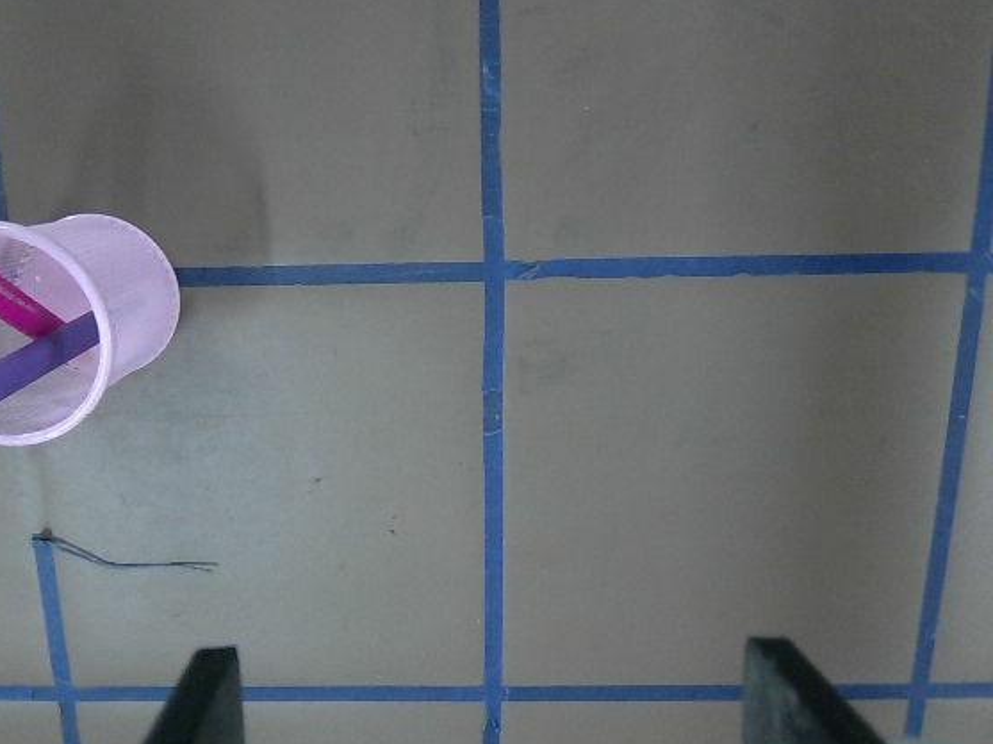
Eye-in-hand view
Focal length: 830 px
### Which direction along each gripper axis, and how far, to get the fingertips on the cup, in mm? Leave out the unit. Use signs: + is right and up and forward.
-139, 59, 215

